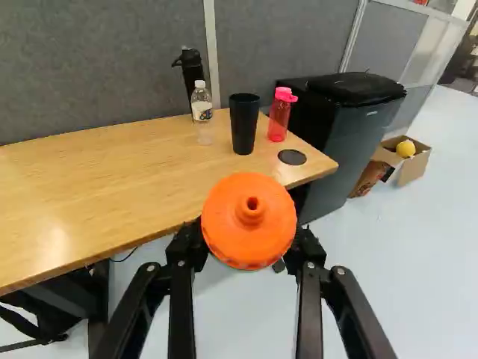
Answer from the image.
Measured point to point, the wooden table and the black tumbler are 423 mm apart.
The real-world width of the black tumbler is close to 73 mm.
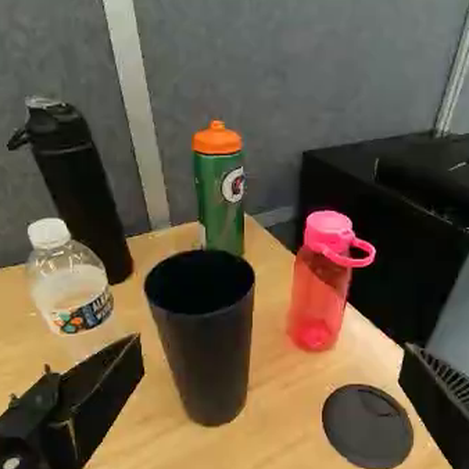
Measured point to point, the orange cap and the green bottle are 120 mm apart.
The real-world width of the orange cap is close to 66 mm.
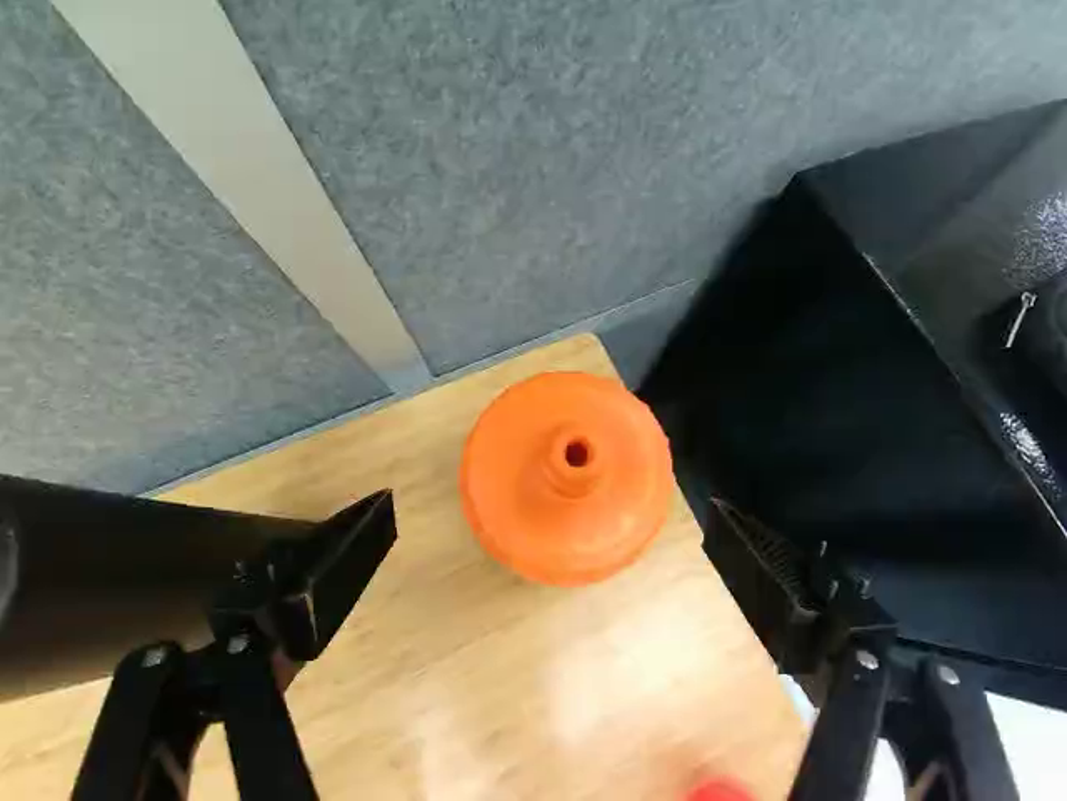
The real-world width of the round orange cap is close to 67 mm.
